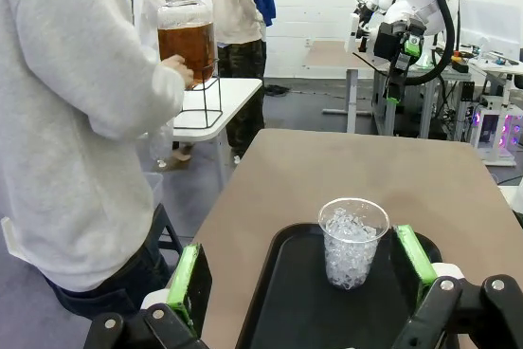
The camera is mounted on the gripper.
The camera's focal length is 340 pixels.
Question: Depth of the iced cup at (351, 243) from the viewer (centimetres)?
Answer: 38.9

